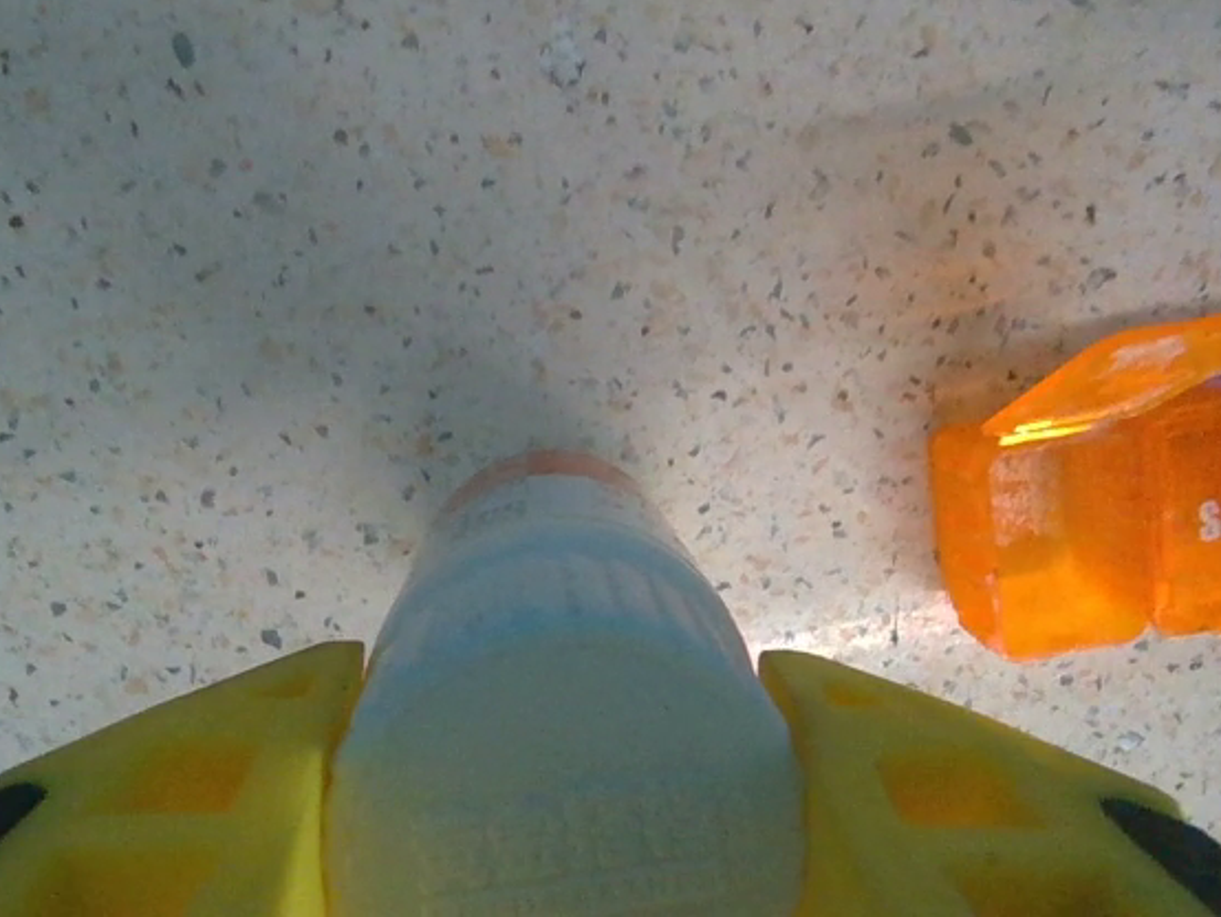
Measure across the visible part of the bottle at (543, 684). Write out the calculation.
Physical size: about 3.3 cm
Endpoints: (364, 684), (759, 684)
Size in pixels = 759 - 364 = 395 px
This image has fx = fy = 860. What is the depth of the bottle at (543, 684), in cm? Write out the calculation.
Depth = focal length * physical size / size in pixels = 860 * 3.3 / 395 = 7.2 cm
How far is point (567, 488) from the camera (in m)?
0.11
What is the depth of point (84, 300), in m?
0.15
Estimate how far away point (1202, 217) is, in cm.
15.8
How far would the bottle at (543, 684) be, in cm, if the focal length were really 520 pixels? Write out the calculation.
Depth = focal length * physical size / size in pixels = 520 * 3.3 / 395 = 4.3 cm
